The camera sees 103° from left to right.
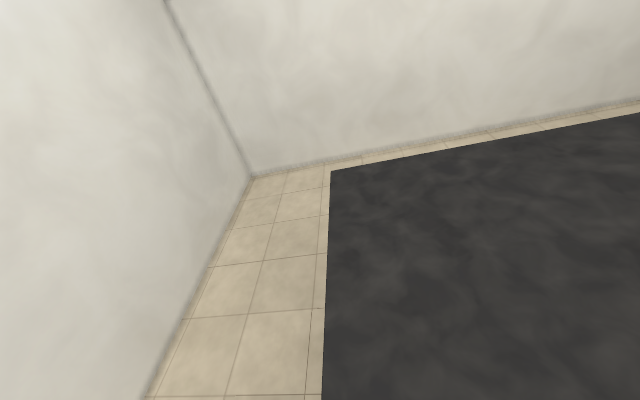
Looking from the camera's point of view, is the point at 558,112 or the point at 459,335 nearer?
the point at 459,335

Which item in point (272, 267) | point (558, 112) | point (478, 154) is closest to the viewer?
point (478, 154)

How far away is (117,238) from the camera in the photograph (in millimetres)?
984

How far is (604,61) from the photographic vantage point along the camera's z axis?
1.535 meters

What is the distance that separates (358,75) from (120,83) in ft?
4.207

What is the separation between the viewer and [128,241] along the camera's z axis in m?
1.025

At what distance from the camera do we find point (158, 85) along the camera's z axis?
52.08 inches

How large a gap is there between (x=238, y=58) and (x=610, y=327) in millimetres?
1906

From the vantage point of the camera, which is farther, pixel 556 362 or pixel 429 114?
pixel 429 114

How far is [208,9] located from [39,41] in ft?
2.993

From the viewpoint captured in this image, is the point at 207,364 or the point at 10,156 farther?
the point at 207,364

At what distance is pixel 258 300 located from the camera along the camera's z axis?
3.923ft

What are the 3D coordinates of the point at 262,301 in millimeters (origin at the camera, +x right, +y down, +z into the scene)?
(-268, 473, 1186)

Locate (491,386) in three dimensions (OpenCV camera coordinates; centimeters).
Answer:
(14.1, 15.4, 21.0)

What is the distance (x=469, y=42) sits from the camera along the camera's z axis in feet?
4.961

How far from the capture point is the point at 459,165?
0.444 metres

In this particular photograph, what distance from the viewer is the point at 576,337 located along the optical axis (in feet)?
0.723

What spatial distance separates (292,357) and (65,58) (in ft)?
4.472

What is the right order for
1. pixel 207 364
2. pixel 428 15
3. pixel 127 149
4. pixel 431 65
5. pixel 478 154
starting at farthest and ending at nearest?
pixel 431 65
pixel 428 15
pixel 127 149
pixel 207 364
pixel 478 154

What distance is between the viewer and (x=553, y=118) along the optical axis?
5.694 feet

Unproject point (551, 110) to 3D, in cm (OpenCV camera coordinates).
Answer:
(157.0, -60.7, 172.6)

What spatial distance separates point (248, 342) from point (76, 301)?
0.600 m

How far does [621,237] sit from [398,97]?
1.640 m
